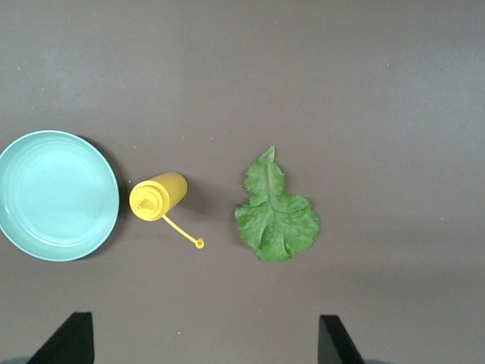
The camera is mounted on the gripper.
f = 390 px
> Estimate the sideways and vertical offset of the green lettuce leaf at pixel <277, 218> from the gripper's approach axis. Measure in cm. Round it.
Right: 8 cm; down: 4 cm.
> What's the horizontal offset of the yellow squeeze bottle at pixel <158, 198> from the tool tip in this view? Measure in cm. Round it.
Left: 7 cm.
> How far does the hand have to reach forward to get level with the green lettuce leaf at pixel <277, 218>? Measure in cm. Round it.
41 cm.
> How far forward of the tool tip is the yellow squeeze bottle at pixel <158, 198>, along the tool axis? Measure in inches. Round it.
11 in.
